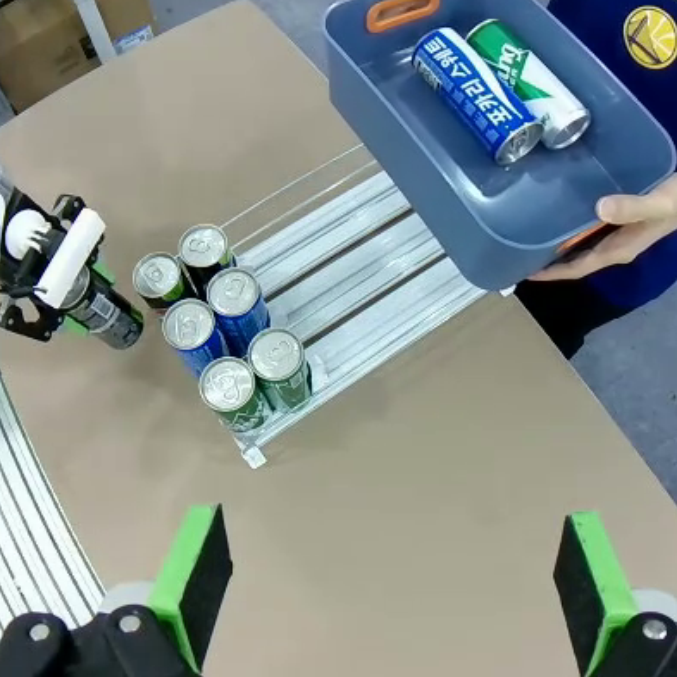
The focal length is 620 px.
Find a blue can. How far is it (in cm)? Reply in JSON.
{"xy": [236, 300], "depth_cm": 58.4}
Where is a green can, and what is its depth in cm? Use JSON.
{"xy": [274, 354], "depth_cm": 56.9}
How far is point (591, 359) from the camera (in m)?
1.690
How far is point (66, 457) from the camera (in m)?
0.664
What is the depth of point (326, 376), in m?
0.703
